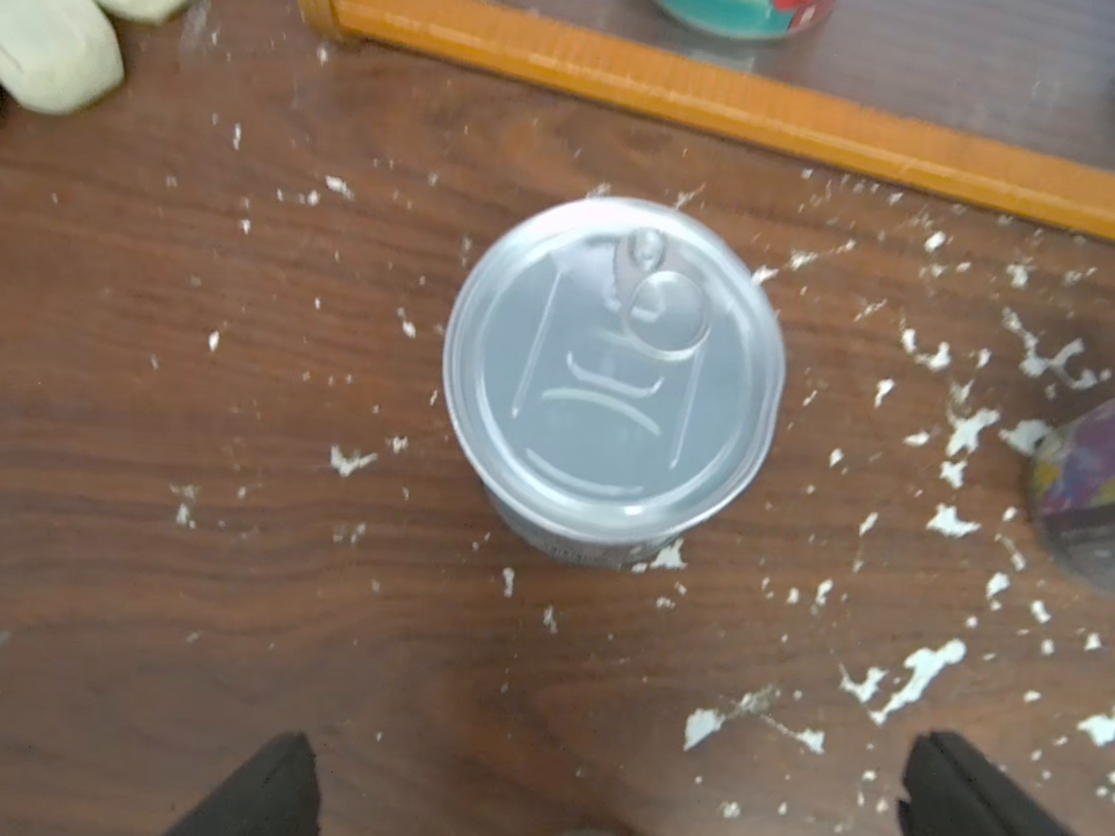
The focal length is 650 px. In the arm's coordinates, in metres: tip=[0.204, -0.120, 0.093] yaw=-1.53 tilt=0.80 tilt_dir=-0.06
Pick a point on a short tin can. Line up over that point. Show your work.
Short tin can: at (612, 356)
Going straight down, the gripper lands at: (566, 703)
Error right in the picture ≈ 0.005 m
Error up in the picture ≈ 0.072 m
Picture right, in the arm's axes = (cos(yaw), sin(yaw)) = (cos(-1.53), sin(-1.53)) = (0.041, -0.999)
Picture up, in the arm's axes = (-sin(yaw), cos(yaw)) = (0.999, 0.041)
Move = error right · picture right + error up · picture up = 0.005 · (0.041, -0.999) + 0.072 · (0.999, 0.041) = (0.072, -0.002) m
New position = tip + move = (0.204, -0.120) + (0.072, -0.002) = (0.276, -0.122) m
Distance to move = √(0.072² + (-0.002)²) = 0.072 m
Already lined up (within 0.02 m)? 0.072 ≥ 0.02, so no
